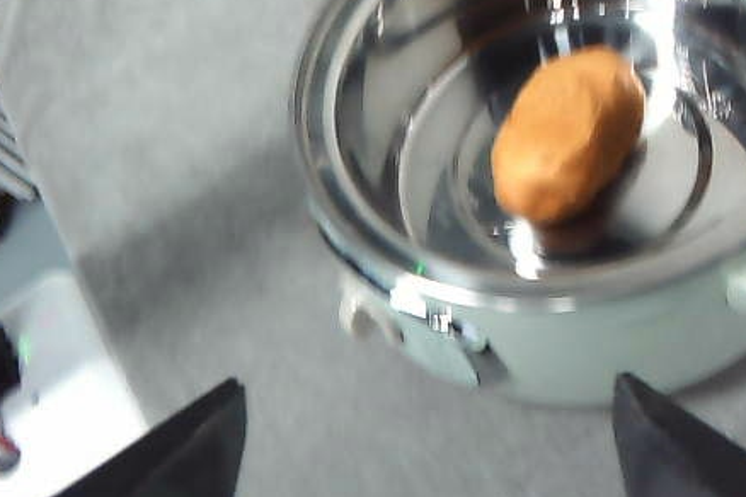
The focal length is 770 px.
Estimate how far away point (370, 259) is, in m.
0.314
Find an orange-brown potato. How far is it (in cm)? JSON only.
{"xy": [569, 133], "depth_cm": 34.5}
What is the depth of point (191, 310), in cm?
48.1
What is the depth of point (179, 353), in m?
0.468
